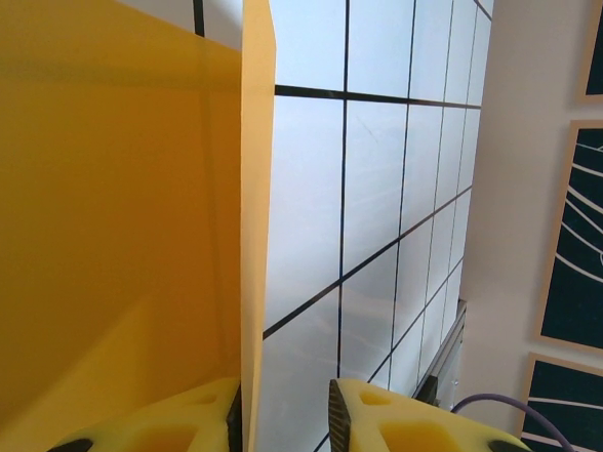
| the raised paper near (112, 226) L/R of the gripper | Left. |
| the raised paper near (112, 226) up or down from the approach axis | Up. |
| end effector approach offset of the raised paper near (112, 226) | 2.9cm. |
